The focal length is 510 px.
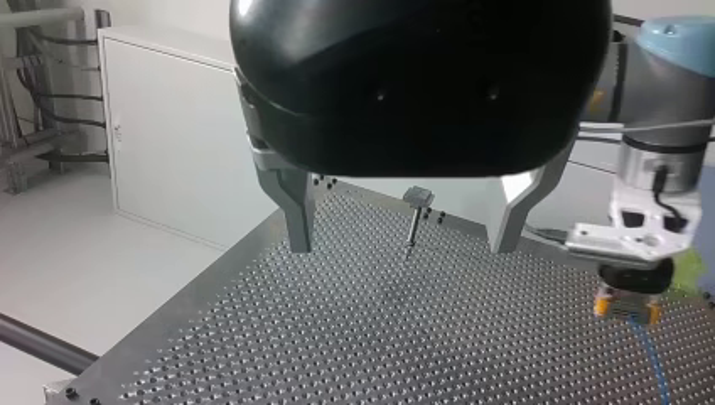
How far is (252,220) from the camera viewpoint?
187.6 centimetres

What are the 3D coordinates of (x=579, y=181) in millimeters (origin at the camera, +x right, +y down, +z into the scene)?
(571, -98, 1359)

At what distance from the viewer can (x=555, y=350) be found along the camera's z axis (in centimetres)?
73.6

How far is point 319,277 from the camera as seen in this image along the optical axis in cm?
79.0

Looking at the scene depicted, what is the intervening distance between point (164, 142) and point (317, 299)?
1.356 meters

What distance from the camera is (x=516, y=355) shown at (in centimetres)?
71.3

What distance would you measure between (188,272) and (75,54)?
1074mm

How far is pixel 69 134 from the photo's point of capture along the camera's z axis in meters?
2.340

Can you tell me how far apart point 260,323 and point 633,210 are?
1.518ft

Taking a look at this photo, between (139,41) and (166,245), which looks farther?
(166,245)

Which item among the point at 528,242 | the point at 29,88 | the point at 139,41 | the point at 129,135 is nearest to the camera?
the point at 528,242

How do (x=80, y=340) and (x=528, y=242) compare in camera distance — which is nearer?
(x=528, y=242)

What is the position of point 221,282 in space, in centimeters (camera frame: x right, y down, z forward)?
(-20.4, 9.3, 73.9)

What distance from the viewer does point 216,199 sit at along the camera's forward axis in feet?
6.215

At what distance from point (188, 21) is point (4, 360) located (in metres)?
1.280

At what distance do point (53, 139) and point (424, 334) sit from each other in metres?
2.202

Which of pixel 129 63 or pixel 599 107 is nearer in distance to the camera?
pixel 599 107

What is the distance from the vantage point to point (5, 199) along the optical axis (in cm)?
212.1

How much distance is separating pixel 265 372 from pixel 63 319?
1309 mm

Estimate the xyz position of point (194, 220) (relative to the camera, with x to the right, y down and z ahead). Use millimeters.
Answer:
(-651, 7, 1982)

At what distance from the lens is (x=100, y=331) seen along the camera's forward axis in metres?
1.598

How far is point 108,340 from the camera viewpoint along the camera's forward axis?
157.6 cm

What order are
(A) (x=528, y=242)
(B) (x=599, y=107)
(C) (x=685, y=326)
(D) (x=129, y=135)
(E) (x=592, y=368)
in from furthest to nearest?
(D) (x=129, y=135) → (A) (x=528, y=242) → (C) (x=685, y=326) → (E) (x=592, y=368) → (B) (x=599, y=107)
